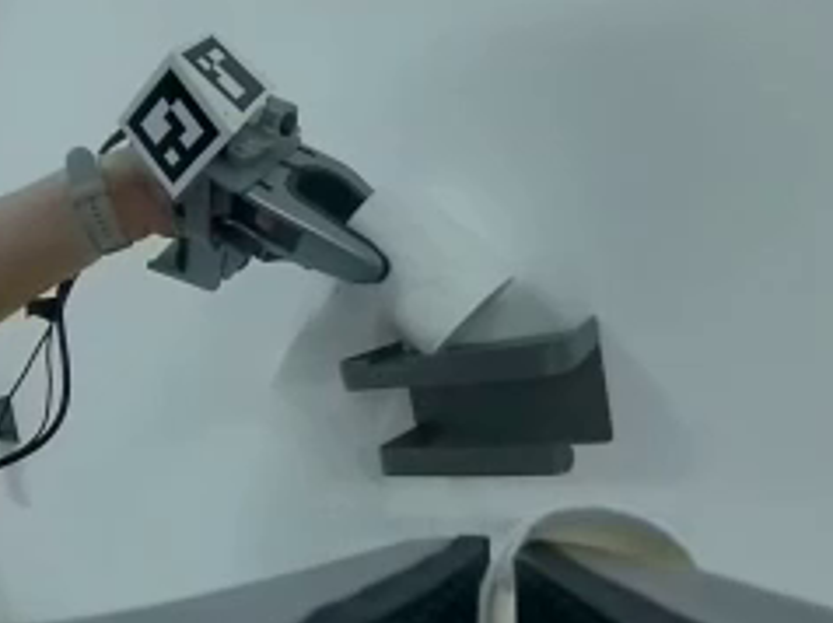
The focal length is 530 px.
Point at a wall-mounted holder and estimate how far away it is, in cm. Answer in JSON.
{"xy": [498, 407], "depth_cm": 42.1}
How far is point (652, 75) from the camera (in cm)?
35.9
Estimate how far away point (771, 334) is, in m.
0.339
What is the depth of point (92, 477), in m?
0.699
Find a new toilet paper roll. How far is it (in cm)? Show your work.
Pixel: (446, 271)
Opposite edges: (360, 206), (471, 317)
Size in the image = √((471 - 360)² + (317 - 206)²) = 157 px
Actual size ≈ 10.4 cm
Distance = focal length × actual size / size in the image = 530 × 10.4 / 157 = 35.1 cm
